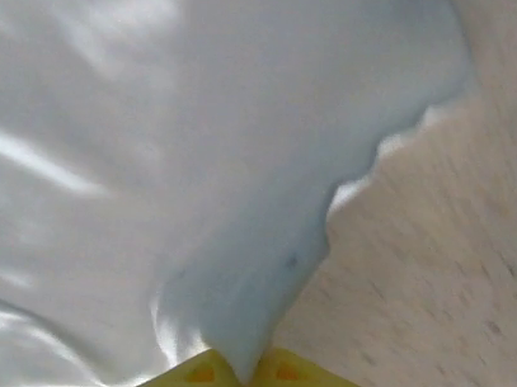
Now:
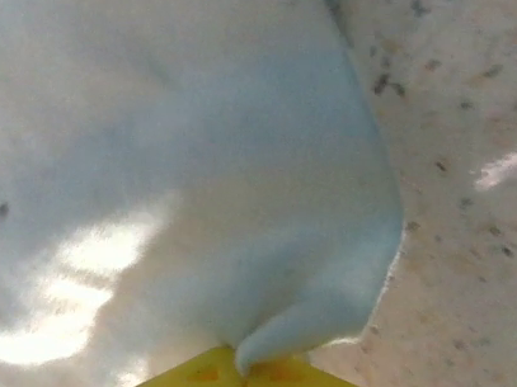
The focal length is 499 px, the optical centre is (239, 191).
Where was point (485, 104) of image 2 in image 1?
out of view
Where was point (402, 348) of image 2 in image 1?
out of view
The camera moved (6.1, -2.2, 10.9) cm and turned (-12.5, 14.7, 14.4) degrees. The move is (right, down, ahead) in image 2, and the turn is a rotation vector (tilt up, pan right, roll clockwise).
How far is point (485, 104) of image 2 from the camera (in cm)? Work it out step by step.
Match in image 1: out of view, so can't triangulate
Depth ≈ 7.7 cm
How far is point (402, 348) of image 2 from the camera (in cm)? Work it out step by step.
Match in image 1: out of view, so can't triangulate
Depth ≈ 9.7 cm
